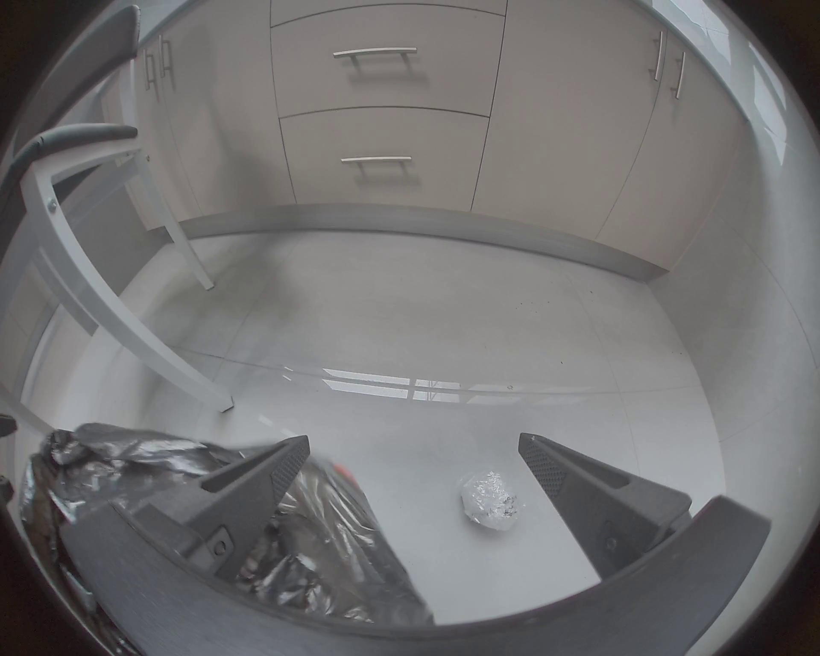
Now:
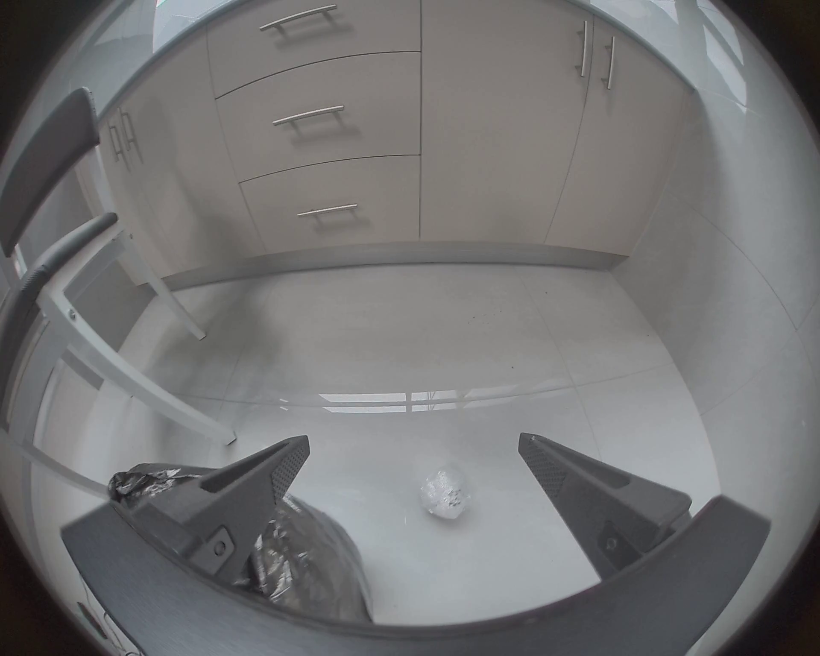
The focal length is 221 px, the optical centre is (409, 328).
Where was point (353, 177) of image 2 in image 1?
[412, 128]
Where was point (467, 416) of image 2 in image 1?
[514, 410]
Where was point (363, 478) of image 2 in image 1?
[388, 473]
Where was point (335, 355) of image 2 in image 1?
[365, 322]
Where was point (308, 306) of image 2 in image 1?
[336, 266]
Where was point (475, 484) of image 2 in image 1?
[519, 491]
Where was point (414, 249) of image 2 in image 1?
[460, 222]
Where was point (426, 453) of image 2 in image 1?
[468, 450]
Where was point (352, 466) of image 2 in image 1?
[376, 457]
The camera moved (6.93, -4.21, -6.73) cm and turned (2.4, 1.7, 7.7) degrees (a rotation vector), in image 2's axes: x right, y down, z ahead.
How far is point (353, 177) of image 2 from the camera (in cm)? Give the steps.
Same point in image 1: (412, 128)
Lens distortion: too large to triangulate
Depth ≈ 44.1 cm
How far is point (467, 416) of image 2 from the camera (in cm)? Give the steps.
Same point in image 1: (514, 410)
Lens distortion: too large to triangulate
Depth ≈ 39.4 cm
